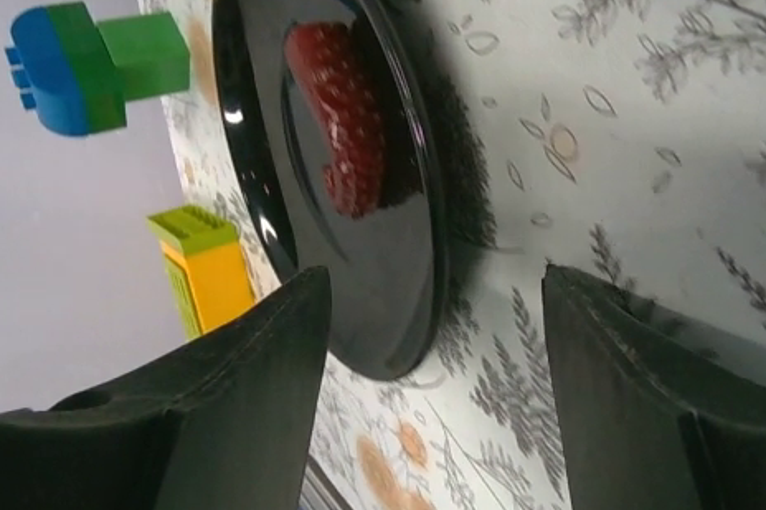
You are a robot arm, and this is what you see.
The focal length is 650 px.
### Rotate this picture by 180°. Which side is the yellow block at 212,268 on relative to the knobbly red morsel, right or left?
A: right
B: left
A

### Which way would a fan aimed from the yellow block at 212,268 at the knobbly red morsel push the air, left or right as seen by the camera?
A: right
B: left
A

### If the two objects were slid sideways until they lined up along the camera's line of sight, which would block the other from view, the knobbly red morsel or the yellow block at 212,268?
A: the yellow block
B: the knobbly red morsel
B

